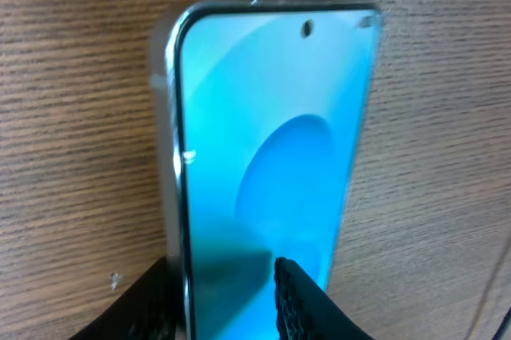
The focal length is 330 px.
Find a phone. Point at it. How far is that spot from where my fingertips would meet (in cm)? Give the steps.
Where the fingertips would meet: at (228, 275), depth ~ 9.5 cm
Phone: at (262, 63), depth ~ 7.5 cm
Ahead = object depth - fingertip depth = 7.5 - 9.5 = -2.0 cm
Right of the fingertips ~ 0.8 cm
Down from the fingertips ~ -5.6 cm
Distance = sqrt(ahead**2 + right**2 + down**2) = sqrt((-2.0)**2 + 0.8**2 + (-5.6)**2) = 6.0 cm
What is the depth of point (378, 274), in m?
0.163
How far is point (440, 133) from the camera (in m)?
0.133
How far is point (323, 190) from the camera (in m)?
0.101
